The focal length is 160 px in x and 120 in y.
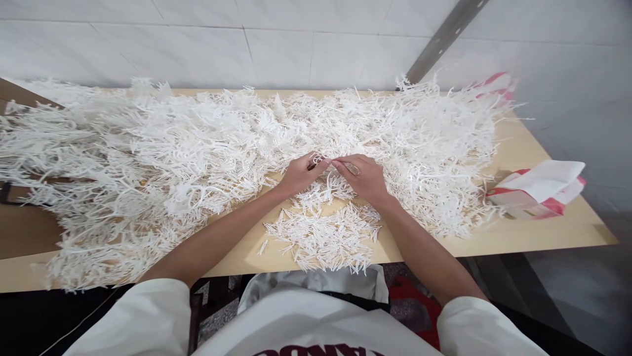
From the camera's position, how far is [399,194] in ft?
1.148

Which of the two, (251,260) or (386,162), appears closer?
(251,260)

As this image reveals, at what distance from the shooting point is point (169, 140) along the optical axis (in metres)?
0.266

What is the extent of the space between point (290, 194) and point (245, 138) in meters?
0.170

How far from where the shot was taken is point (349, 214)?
32.4 centimetres

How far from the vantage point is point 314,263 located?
290 millimetres

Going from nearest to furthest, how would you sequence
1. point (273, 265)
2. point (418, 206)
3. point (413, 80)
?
point (273, 265)
point (418, 206)
point (413, 80)

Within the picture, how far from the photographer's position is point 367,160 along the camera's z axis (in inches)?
11.17

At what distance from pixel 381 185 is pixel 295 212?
180 mm

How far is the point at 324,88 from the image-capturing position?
0.484 metres

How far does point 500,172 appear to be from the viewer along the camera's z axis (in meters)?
0.405

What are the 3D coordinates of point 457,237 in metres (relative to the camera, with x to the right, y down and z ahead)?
(0.310, 0.162, 0.325)

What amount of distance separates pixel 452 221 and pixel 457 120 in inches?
11.37

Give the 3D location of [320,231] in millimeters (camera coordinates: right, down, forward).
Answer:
(23, 137, 306)

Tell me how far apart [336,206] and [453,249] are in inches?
10.24

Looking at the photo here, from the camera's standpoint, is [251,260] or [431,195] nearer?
[251,260]

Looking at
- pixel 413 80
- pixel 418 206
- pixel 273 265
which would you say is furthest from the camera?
pixel 413 80

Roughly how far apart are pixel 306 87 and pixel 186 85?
0.346 meters

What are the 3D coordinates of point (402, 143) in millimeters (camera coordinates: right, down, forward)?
(216, -105, 361)

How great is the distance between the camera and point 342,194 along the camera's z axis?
33.1 centimetres

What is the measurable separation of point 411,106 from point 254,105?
37.8cm

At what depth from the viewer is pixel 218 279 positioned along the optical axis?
756 millimetres

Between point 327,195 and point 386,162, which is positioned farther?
point 386,162
